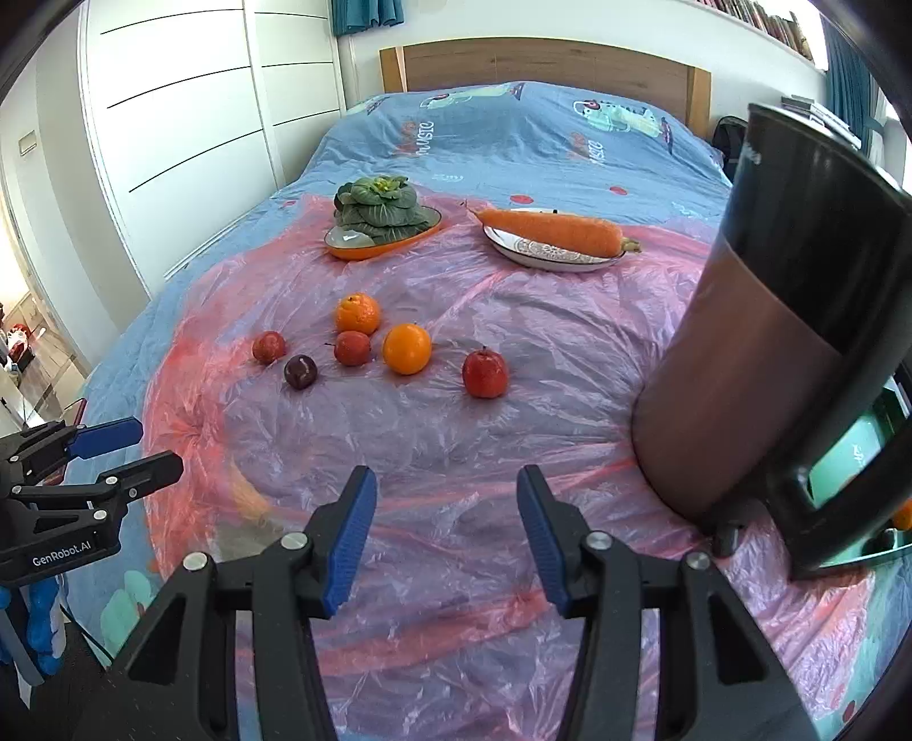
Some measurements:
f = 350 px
Q1. gripper aperture needed for the red apple at (485, 377)?
A1. That'd be about 1.3 in.

Q2. Which is at less depth: the carrot at (587, 235) or the red apple at (485, 377)?
A2. Pretty sure it's the red apple.

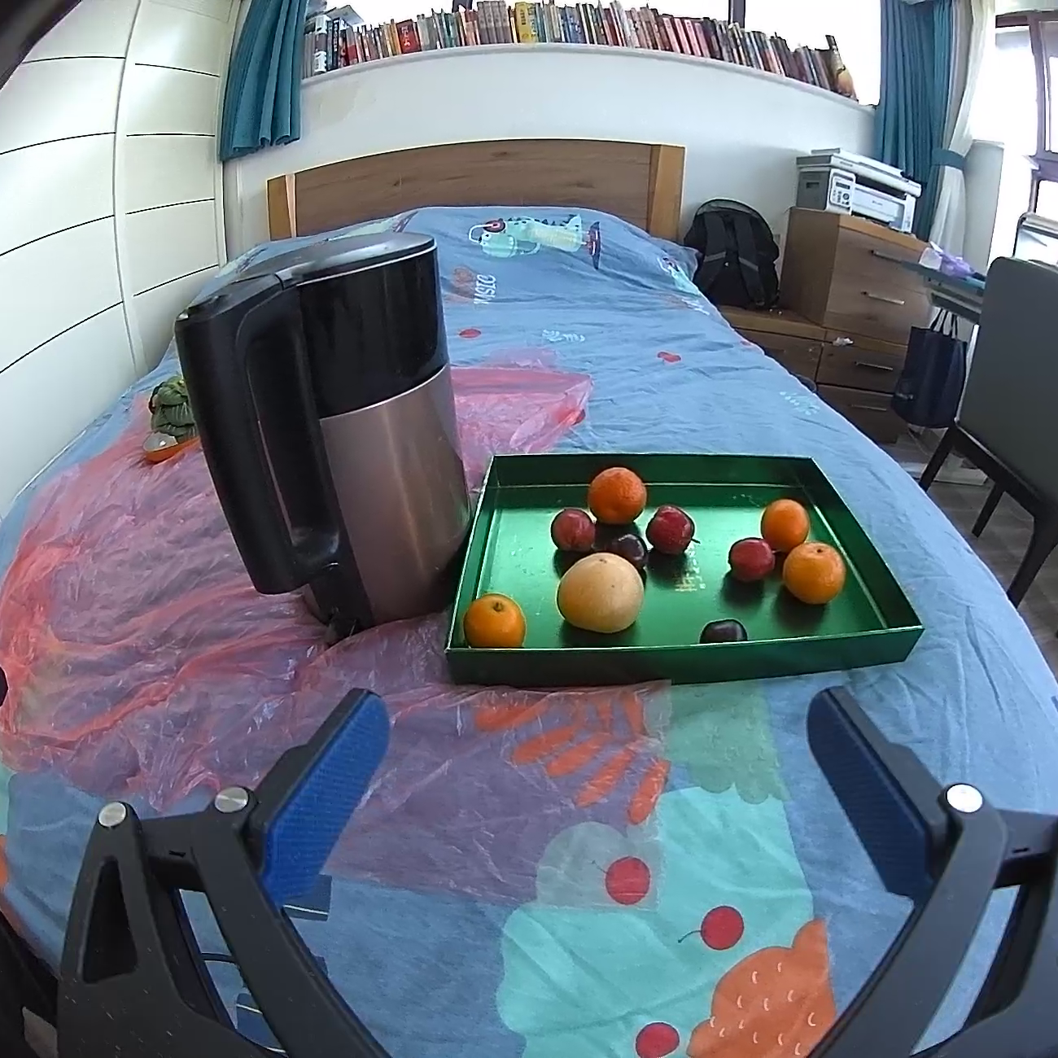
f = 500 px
Q3. gripper aperture needed for the large fruit at (601, 592)?
A3. That'd be about 2.0 in.

Q4. Which is at less depth: the green tray or the large fruit at (601, 592)?
A4. Pretty sure it's the large fruit.

